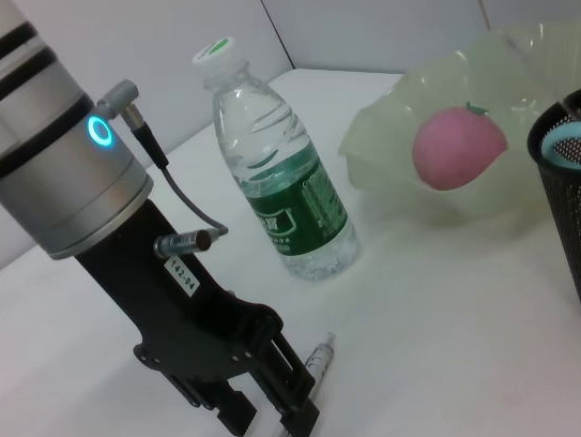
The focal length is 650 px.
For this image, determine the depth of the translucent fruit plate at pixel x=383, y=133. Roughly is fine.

54 cm

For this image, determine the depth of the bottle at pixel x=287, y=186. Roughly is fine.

43 cm

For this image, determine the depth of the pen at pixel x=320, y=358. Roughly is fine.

40 cm

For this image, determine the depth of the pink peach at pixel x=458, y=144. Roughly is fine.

45 cm

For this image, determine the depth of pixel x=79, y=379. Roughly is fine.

52 cm

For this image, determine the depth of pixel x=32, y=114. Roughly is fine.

26 cm

